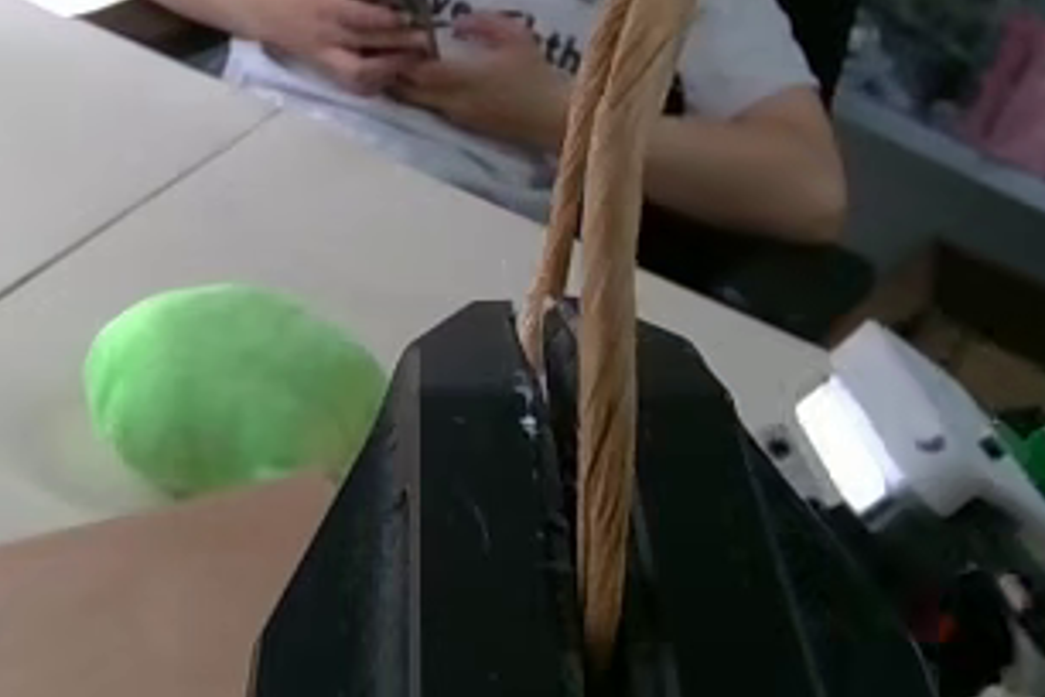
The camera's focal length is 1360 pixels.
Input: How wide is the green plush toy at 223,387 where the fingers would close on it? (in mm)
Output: The green plush toy at 223,387: about 88mm.
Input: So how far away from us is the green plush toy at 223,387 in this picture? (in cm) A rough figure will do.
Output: I'd say 39cm.
